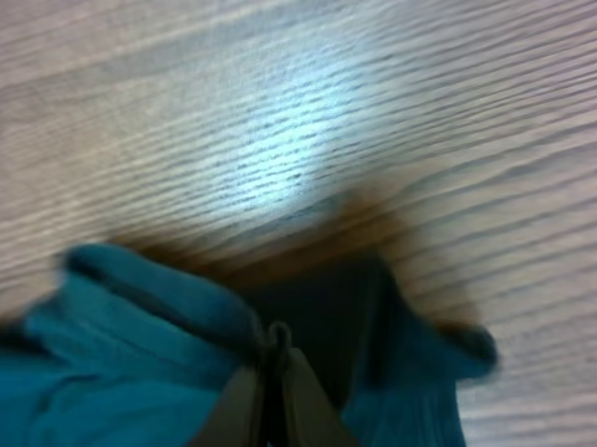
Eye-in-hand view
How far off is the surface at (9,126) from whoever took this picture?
Roughly 0.198 m
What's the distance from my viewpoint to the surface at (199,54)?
Roughly 0.185 m
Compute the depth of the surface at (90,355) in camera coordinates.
Roughly 0.202 m
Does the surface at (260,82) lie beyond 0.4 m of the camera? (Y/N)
N
